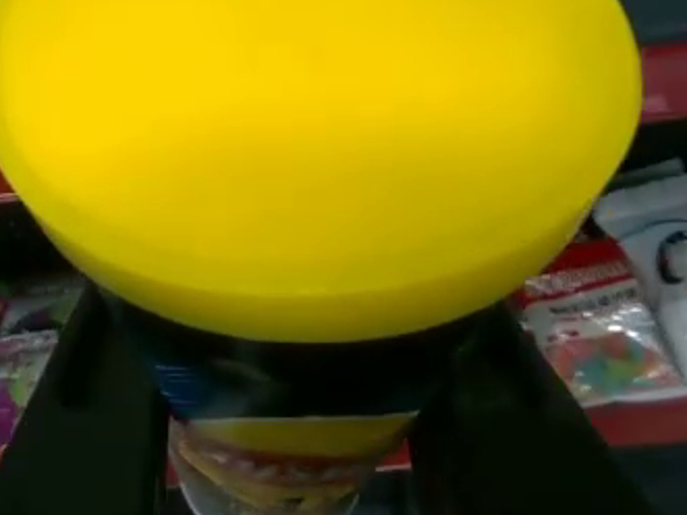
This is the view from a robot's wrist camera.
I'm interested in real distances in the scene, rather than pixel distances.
The estimated distance from point (636, 304) to point (631, 399) is 3.8 inches.
The camera is separated from point (648, 21) by 15.3 inches.
Looking at point (652, 246) and point (663, 28), the one further back is point (652, 246).
The z-distance from the camera to point (677, 169) is 33.3 inches.
From the lens, point (636, 304) is about 28.9 inches away.
Along the camera's viewing axis, point (631, 399) is 27.5 inches out.
